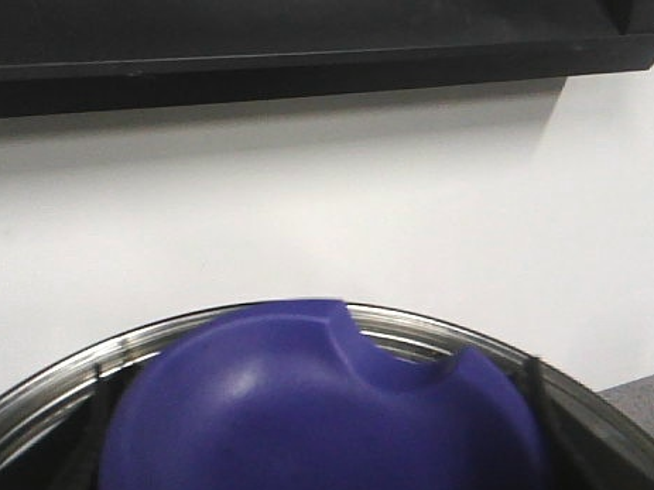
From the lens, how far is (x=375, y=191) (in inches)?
17.87

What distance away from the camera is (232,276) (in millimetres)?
434

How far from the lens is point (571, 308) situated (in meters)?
0.575

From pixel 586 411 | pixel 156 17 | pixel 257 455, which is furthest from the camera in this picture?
pixel 156 17

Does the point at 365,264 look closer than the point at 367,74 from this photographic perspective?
No

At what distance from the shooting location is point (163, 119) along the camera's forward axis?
1.244 ft

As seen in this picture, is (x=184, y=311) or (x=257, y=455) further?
(x=184, y=311)

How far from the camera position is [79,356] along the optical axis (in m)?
0.138

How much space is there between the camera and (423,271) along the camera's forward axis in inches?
19.56

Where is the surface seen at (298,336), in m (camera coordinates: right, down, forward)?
(-0.004, 0.013, 0.100)

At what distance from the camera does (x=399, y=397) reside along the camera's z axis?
0.095 metres

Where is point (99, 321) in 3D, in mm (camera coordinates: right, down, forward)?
(-133, 44, 408)

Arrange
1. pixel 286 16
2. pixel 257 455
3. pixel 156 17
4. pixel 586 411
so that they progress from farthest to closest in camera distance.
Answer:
pixel 286 16 > pixel 156 17 > pixel 586 411 > pixel 257 455

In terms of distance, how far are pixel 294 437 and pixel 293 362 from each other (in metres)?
0.011

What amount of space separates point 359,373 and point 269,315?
0.050ft

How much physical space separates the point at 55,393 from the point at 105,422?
52 millimetres

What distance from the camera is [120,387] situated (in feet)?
0.321

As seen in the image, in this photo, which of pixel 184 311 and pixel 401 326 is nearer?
pixel 401 326

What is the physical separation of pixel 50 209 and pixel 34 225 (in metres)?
0.012

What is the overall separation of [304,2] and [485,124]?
0.181 m

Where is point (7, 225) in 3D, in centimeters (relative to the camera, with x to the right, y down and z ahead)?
(-16.8, -1.1, 36.6)

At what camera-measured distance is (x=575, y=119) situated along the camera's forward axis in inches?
19.71

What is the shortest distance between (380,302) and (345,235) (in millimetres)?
64
